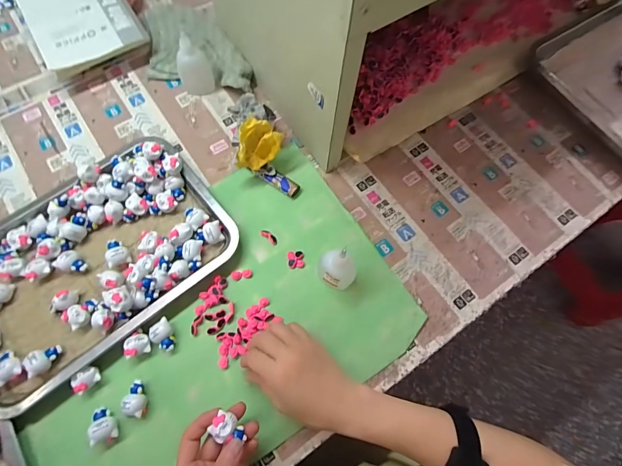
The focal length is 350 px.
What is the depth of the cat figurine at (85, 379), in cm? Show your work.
Opposite edges: (71, 389), (98, 369)
Actual size ~ 3.6 cm
Apparent size = sqrt((98 - 71)**2 + (389 - 369)**2) = 34 px
Depth = focal length * actual size / apparent size = 350 * 3.6 / 34 = 37.1 cm
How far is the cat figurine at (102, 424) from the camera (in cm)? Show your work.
Opposite edges: (102, 407), (102, 443)
Actual size ~ 3.7 cm
Apparent size = 443 - 407 = 36 px
Depth = focal length * actual size / apparent size = 350 * 3.7 / 36 = 36.0 cm
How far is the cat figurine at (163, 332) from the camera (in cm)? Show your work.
Opposite edges: (153, 324), (173, 349)
Actual size ~ 3.5 cm
Apparent size = sqrt((173 - 153)**2 + (349 - 324)**2) = 32 px
Depth = focal length * actual size / apparent size = 350 * 3.5 / 32 = 38.3 cm
